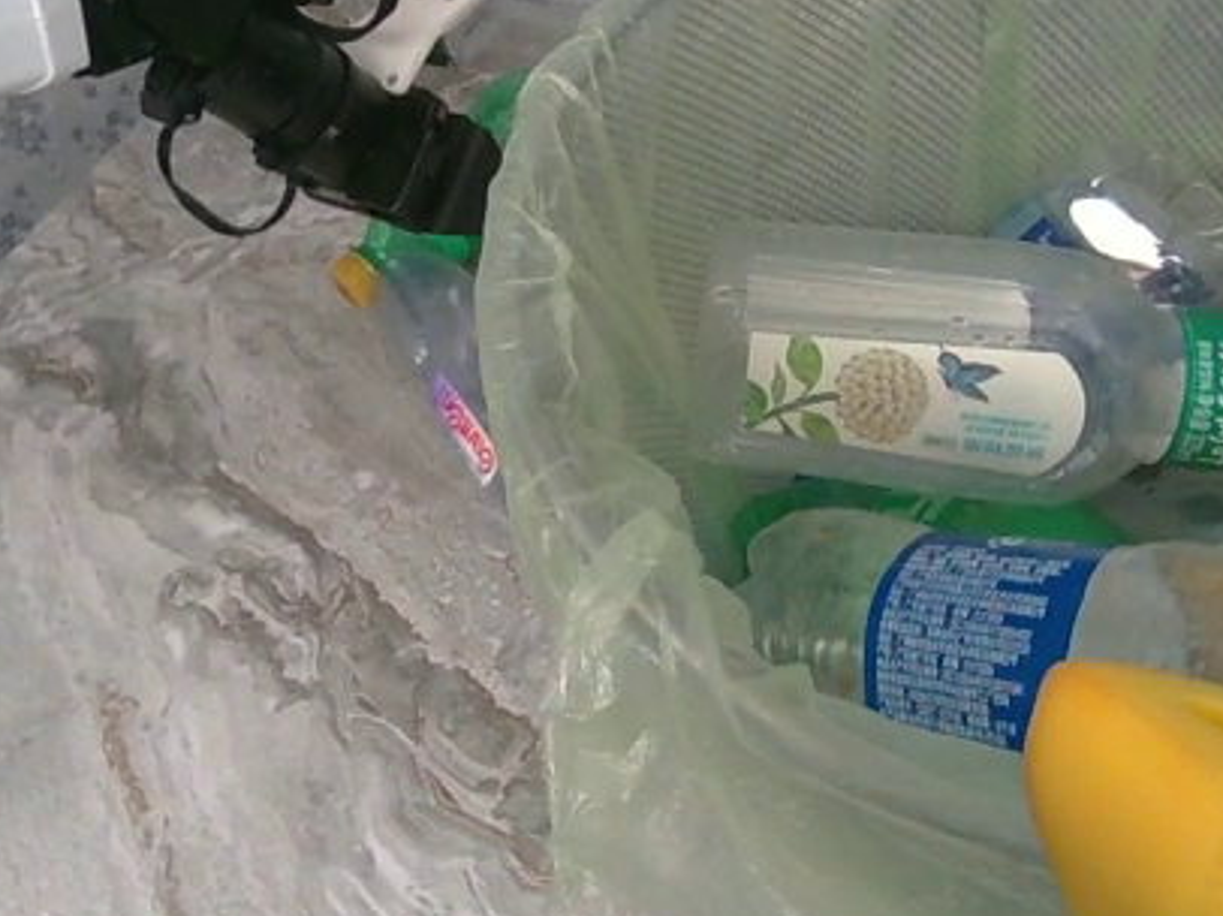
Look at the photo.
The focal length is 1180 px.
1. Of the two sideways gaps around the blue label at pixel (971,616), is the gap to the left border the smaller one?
no
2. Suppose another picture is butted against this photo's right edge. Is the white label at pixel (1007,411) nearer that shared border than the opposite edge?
yes
